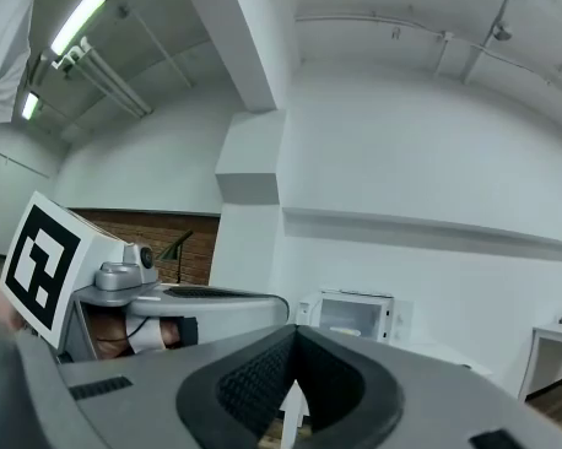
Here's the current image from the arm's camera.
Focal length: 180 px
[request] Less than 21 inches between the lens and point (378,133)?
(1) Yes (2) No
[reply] 2
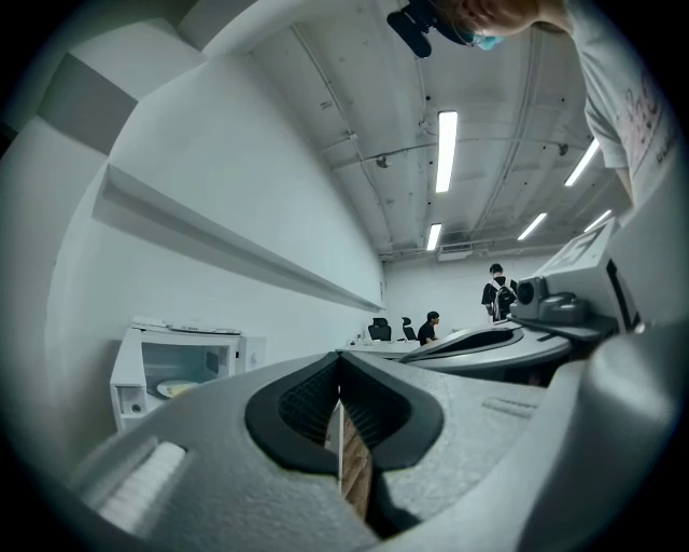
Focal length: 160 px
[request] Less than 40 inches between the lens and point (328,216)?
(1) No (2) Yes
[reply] 1
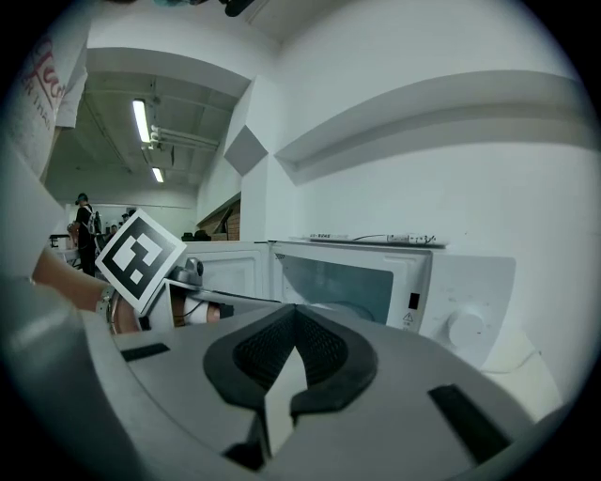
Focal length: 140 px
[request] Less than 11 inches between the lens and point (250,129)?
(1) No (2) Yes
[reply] 1
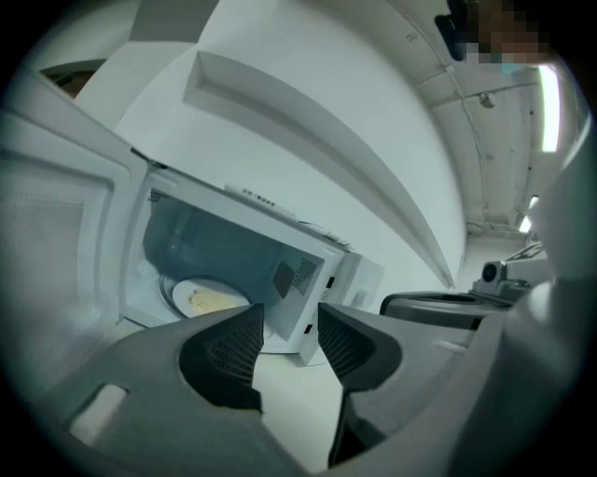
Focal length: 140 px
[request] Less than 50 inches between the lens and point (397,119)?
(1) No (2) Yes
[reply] 2
